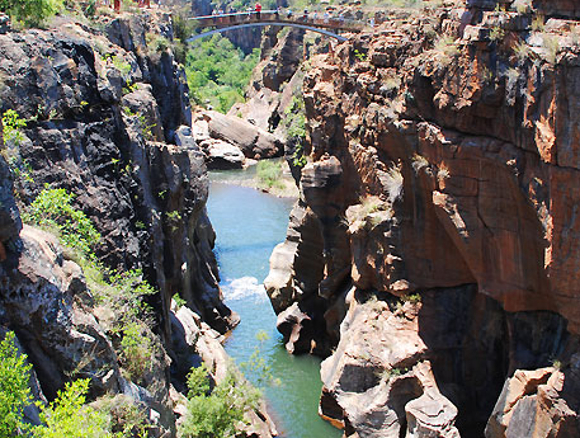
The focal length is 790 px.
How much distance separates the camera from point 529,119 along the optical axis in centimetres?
1575

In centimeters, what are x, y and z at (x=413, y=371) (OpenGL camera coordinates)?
(304, -376, -1959)

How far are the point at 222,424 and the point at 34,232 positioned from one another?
242 inches

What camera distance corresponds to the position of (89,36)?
23.7 metres

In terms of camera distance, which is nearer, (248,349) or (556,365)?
(556,365)

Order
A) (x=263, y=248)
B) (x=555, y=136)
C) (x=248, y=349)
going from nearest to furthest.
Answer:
(x=555, y=136)
(x=248, y=349)
(x=263, y=248)

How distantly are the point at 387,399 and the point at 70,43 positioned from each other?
37.4 feet

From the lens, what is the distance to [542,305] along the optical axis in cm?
1693

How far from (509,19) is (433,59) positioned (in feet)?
9.18

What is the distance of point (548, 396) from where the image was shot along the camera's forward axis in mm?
15339

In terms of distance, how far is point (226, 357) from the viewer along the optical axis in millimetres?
24194

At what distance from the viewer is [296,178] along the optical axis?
3824 centimetres

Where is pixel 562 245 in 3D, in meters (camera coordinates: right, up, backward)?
(5.31, -0.52, -15.26)

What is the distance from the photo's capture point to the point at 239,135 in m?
59.1

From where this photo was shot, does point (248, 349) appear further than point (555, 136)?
Yes

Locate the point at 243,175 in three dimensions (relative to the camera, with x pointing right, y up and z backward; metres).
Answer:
(-3.23, 2.98, -54.84)

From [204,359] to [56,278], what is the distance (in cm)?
1122

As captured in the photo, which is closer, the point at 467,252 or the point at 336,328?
the point at 467,252

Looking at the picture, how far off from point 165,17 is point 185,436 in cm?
2970

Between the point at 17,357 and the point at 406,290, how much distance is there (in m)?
12.1

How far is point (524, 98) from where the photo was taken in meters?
15.9

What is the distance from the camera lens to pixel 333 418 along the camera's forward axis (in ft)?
75.8

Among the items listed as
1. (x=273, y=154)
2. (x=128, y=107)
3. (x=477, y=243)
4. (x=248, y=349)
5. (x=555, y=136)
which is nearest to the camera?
(x=555, y=136)
